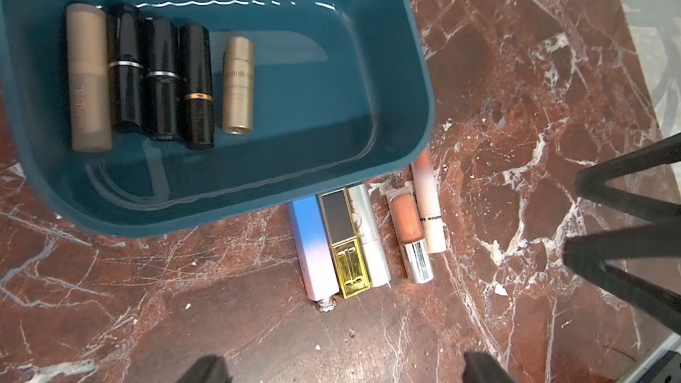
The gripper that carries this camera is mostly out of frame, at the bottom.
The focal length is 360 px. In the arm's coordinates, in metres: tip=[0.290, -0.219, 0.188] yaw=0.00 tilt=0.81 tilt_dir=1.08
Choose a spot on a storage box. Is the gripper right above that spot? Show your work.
Storage box: at (305, 110)
Where the gripper would land: (231, 300)
Gap right in the picture ≈ 0.050 m
Gap up in the picture ≈ 0.136 m
Picture right, in the arm's axes = (cos(yaw), sin(yaw)) = (cos(0.00), sin(0.00)) = (1.000, 0.000)
Picture up, in the arm's axes = (-sin(yaw), cos(yaw)) = (0.000, 1.000)
Move = gap right · picture right + gap up · picture up = 0.050 · (1.000, 0.000) + 0.136 · (0.000, 1.000) = (0.050, 0.136) m
Target = tip + move = (0.290, -0.219) + (0.050, 0.136) = (0.340, -0.083) m
Length of the move = √(0.050² + 0.136²) = 0.145 m
Lined up (within 0.02 m)? 0.145 ≥ 0.02, so no
